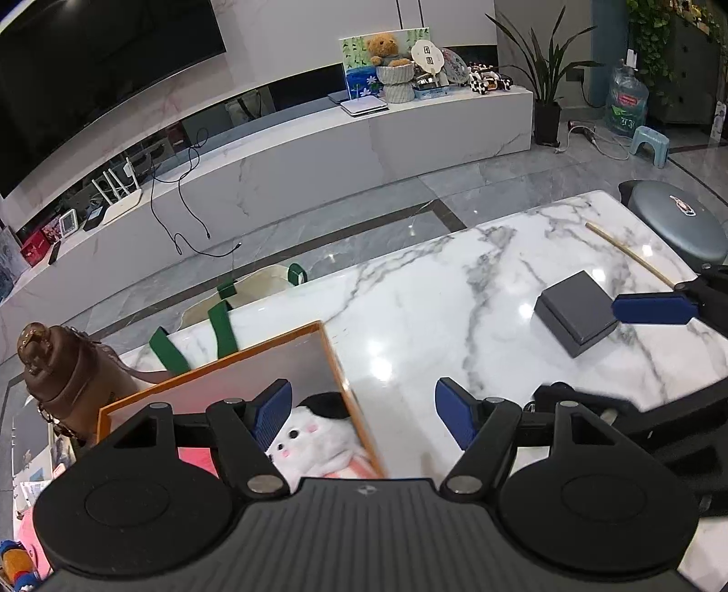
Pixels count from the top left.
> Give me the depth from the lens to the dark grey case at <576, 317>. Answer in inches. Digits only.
11.6
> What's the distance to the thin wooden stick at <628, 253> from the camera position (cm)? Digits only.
37.3
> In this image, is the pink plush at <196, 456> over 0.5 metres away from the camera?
No.
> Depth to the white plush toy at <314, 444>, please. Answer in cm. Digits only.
22.7
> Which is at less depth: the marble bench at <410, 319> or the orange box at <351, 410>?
orange box
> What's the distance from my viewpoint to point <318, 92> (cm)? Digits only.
125.5
